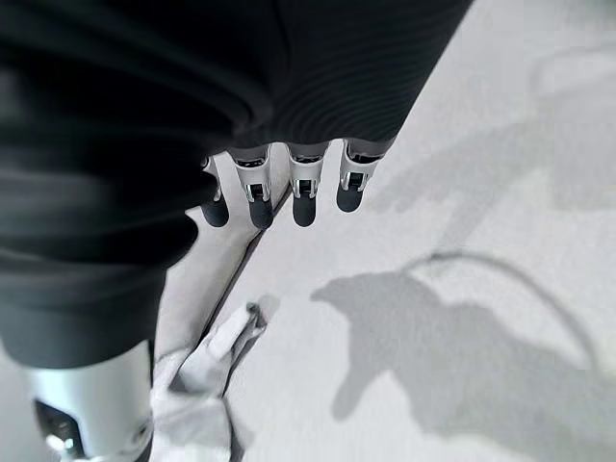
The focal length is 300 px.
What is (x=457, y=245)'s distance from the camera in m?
0.211

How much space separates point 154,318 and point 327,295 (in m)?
0.205

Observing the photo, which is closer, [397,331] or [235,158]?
[235,158]

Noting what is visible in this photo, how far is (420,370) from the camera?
21.4 cm

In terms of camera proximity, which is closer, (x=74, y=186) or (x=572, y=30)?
(x=74, y=186)

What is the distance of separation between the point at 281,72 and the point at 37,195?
0.048 metres

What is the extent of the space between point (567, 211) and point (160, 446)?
0.438m

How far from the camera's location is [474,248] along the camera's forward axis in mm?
205

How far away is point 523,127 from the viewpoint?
210 mm

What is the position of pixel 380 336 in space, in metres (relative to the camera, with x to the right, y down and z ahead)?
(0.067, 0.070, 0.235)

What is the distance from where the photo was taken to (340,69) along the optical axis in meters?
0.064

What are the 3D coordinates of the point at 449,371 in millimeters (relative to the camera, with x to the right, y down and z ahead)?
(104, 84, 205)

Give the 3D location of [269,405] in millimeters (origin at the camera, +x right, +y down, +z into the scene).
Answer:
(-21, 144, 274)

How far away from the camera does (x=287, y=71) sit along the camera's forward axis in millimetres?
63

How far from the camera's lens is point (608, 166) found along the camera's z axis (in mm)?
181

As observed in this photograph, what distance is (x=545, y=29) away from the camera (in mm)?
227

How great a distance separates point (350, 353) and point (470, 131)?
0.631 feet

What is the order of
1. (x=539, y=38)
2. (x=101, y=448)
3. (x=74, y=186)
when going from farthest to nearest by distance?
(x=539, y=38), (x=101, y=448), (x=74, y=186)

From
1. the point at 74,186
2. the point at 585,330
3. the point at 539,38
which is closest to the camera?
the point at 74,186

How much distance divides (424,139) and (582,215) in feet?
0.384

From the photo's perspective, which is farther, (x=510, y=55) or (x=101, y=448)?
(x=510, y=55)

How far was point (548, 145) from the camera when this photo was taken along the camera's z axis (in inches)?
7.77
